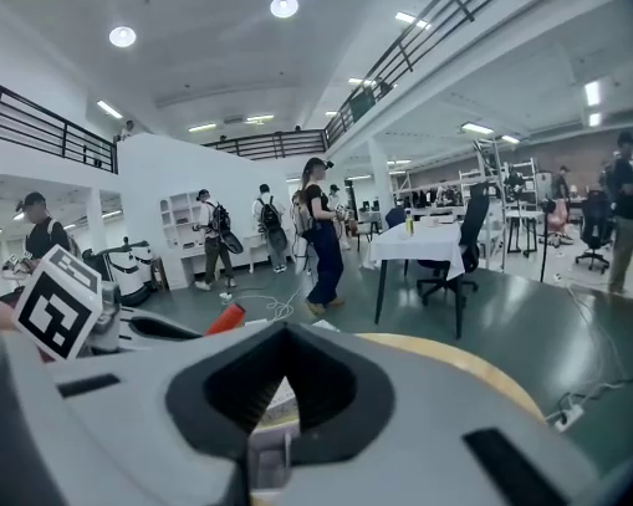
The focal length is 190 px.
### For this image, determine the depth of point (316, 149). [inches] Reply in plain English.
The range from the camera to point (316, 149) is 197.5in.

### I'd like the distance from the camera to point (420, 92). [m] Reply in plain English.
Point (420, 92) lies at roughly 1.982m from the camera.

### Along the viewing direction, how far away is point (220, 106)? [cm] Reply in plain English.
The distance between the lens and point (220, 106) is 469.3cm.

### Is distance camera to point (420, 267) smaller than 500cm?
Yes.

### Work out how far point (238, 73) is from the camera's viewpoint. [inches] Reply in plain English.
The distance between the lens and point (238, 73) is 140.1in.

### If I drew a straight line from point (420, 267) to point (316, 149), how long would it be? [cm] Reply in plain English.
The direct distance between point (420, 267) and point (316, 149) works out to 429.1cm.

